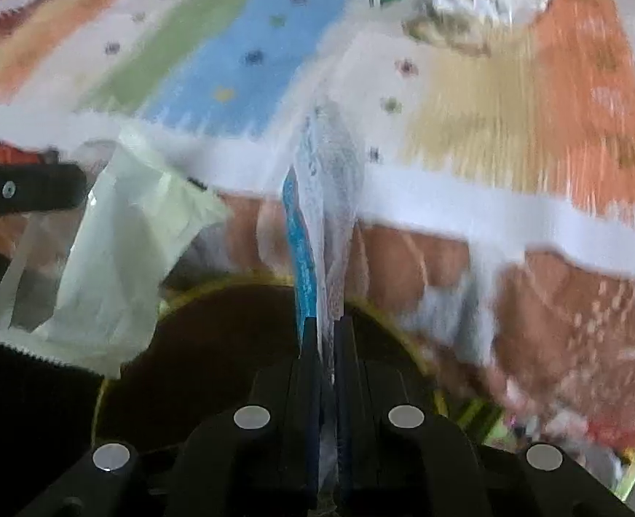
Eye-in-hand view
[INFO] point 440,143 distance to camera: 300 mm
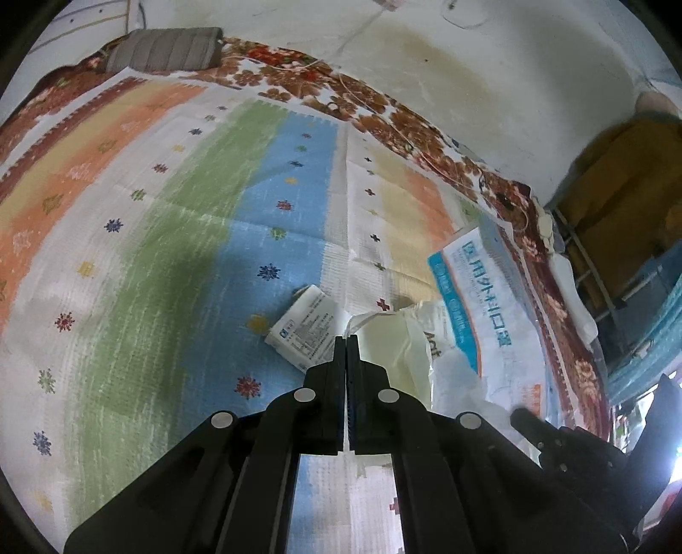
[INFO] point 516,259 distance to camera: 710 mm
